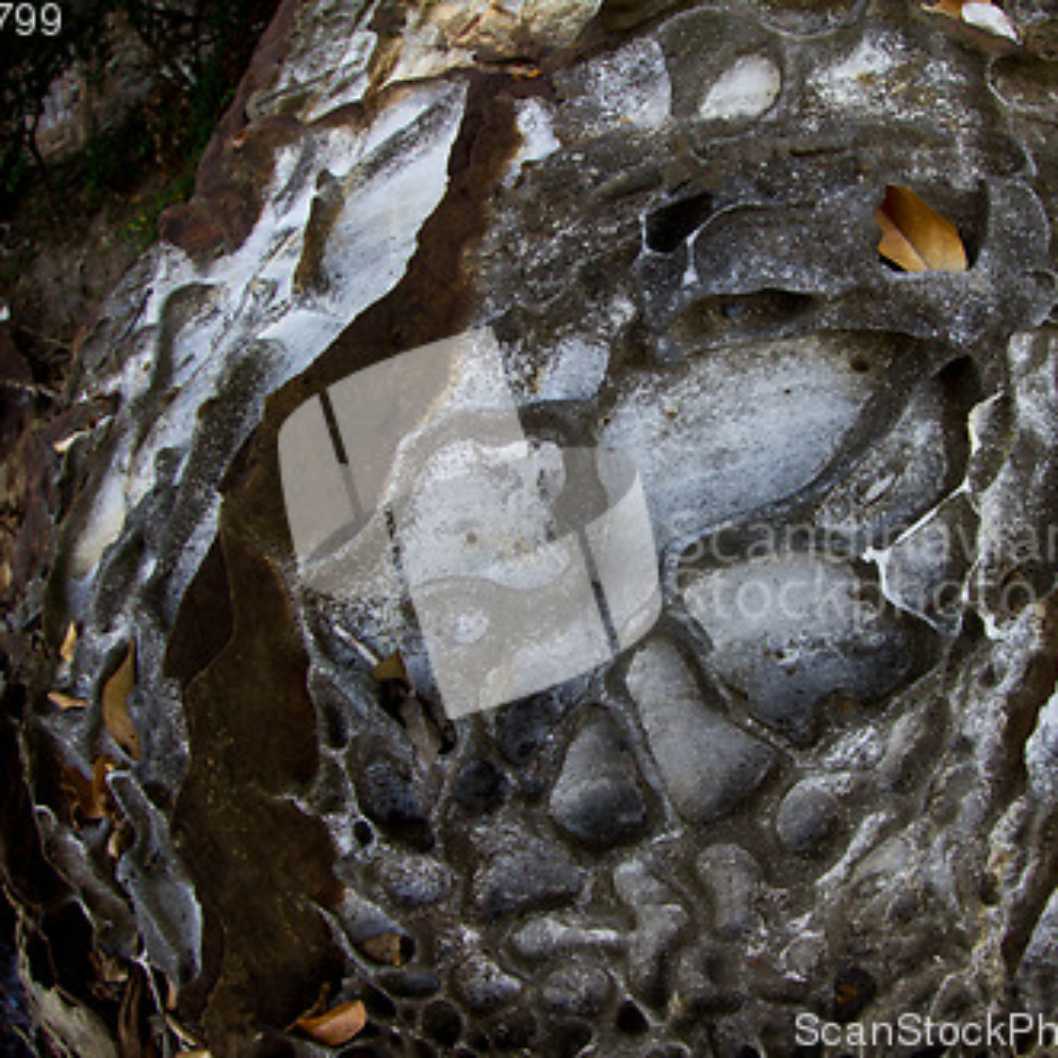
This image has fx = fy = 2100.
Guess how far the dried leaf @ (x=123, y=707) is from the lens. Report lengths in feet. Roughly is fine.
5 feet.
